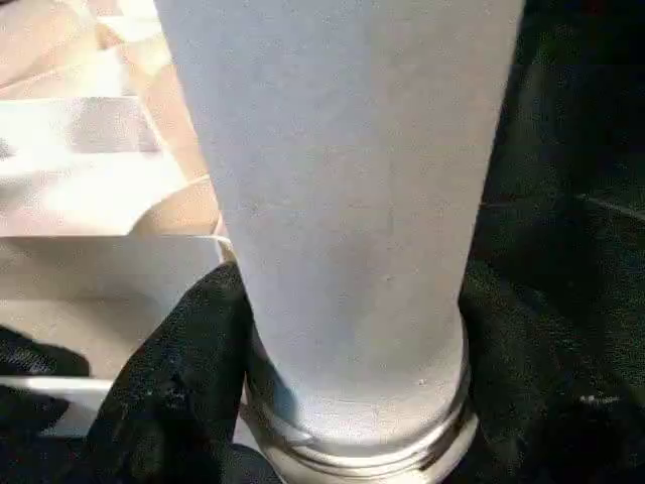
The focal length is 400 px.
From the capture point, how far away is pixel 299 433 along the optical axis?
0.278 feet

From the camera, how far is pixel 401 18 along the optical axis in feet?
0.121

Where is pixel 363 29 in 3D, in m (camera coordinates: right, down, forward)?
(0.004, -0.020, 0.037)

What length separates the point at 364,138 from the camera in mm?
44

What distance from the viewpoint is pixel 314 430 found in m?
0.083

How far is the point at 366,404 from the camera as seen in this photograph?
79mm

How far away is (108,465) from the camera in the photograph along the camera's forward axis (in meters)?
0.053

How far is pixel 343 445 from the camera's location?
83 millimetres

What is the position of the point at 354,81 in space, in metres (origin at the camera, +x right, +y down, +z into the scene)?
(0.003, -0.017, 0.040)

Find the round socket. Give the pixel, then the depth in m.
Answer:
[362, 445], 0.082 m

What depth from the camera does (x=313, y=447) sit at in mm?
85
